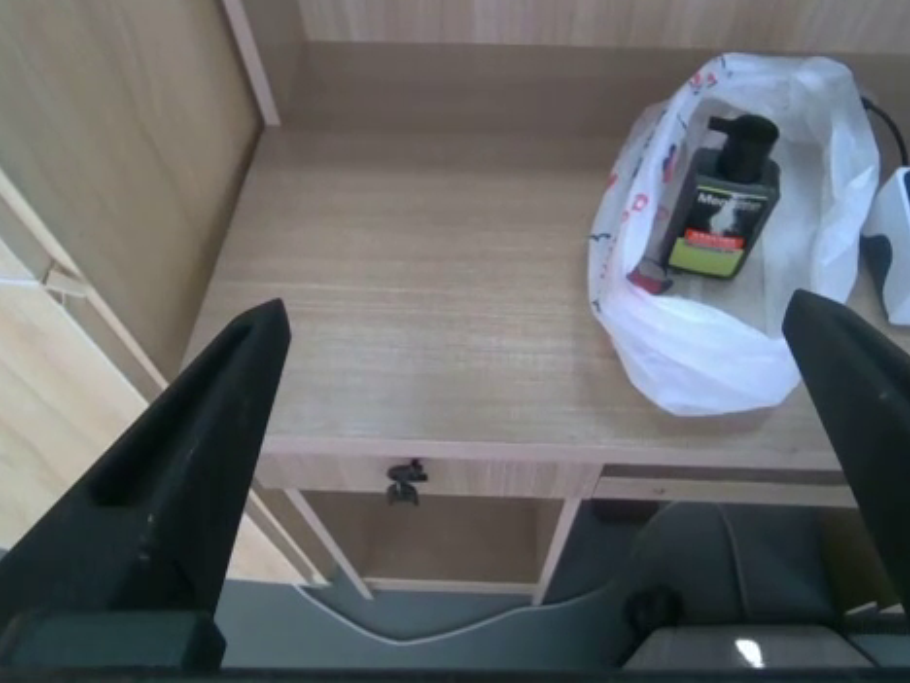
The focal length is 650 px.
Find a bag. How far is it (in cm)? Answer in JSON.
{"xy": [697, 335], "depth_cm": 37.8}
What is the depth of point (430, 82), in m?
0.639
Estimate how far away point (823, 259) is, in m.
0.441
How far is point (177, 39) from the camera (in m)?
0.465
